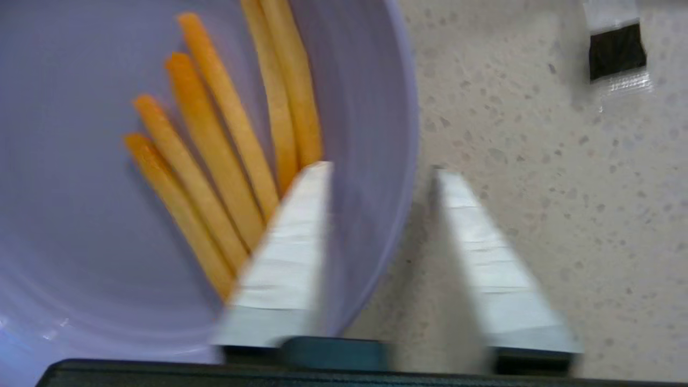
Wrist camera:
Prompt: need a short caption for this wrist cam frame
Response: Gripper over the rim of a plate of fries

Prompt: quick q: the plate located at (x=86, y=226) farther from cam than the counter located at (x=537, y=162)?
Response: Yep

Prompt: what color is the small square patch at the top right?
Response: It's black.

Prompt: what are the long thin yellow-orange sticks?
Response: They look like french fries

